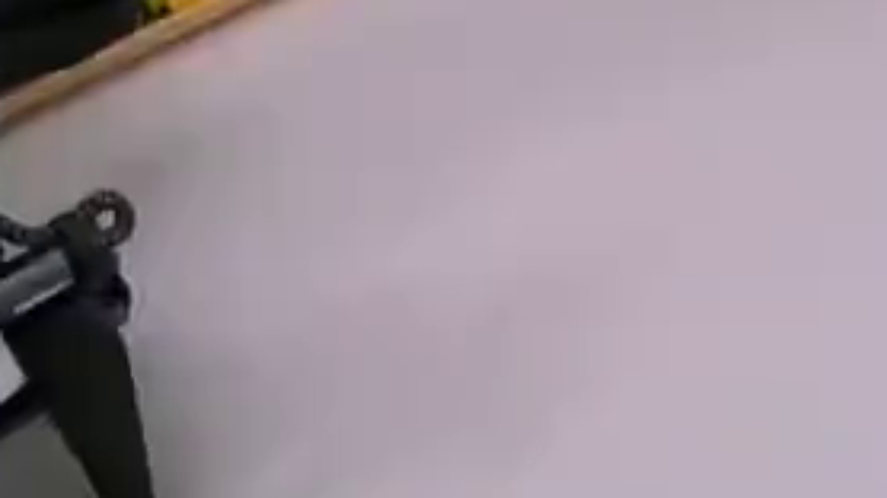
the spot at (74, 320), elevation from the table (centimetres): 8
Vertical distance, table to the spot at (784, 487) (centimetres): 0
